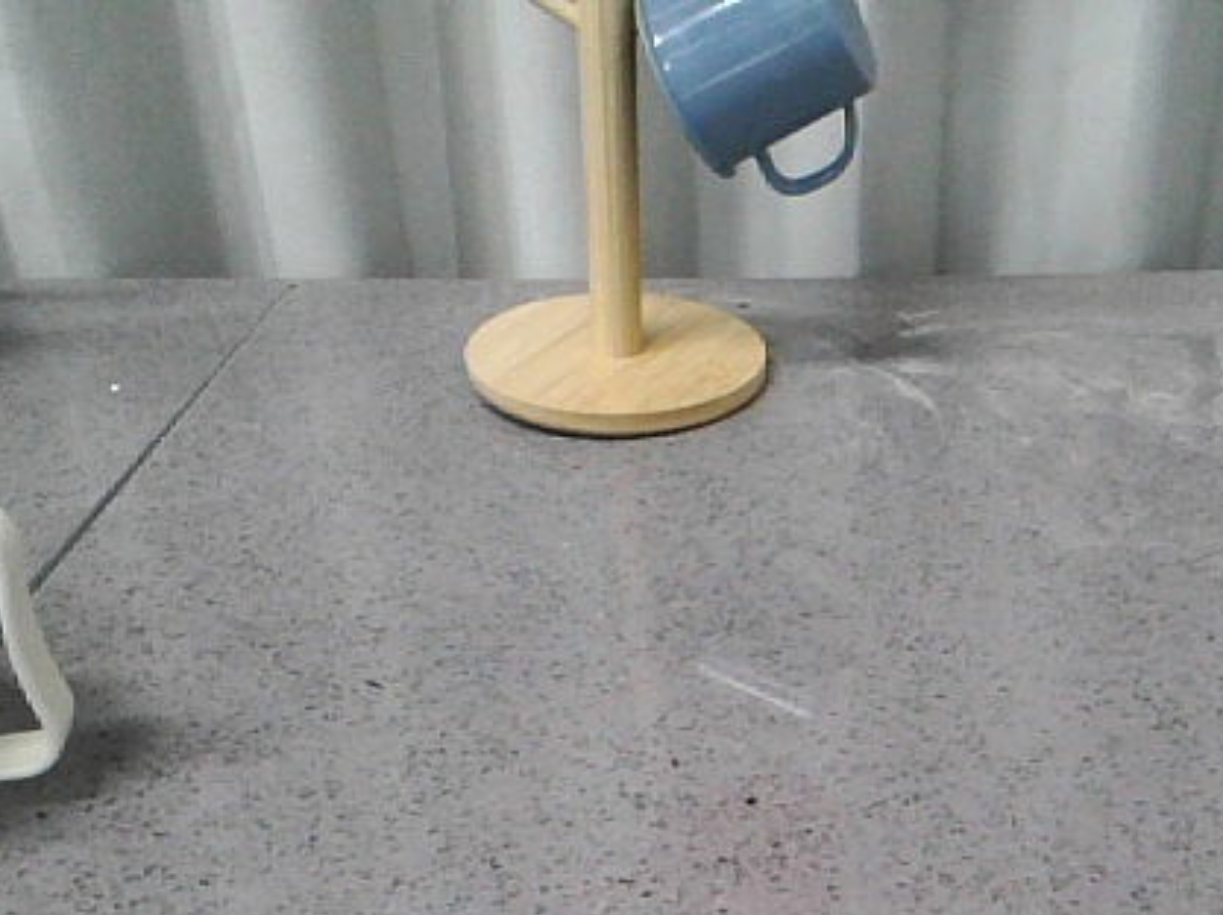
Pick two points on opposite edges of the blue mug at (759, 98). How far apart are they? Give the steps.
Real span ≈ 7.1 cm
Opposite edges: (670, 98), (857, 98)
Apparent span = 857 - 670 = 187 px
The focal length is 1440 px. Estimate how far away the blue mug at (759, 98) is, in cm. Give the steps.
Depth = focal length · real span / apparent span = 1440 · 7.1 / 187 = 54.7 cm
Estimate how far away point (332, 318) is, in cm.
67.7
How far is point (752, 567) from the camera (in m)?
0.483
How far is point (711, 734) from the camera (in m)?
0.404
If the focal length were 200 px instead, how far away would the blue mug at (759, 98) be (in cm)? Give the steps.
Depth = focal length · real span / apparent span = 200 · 7.1 / 187 = 7.6 cm
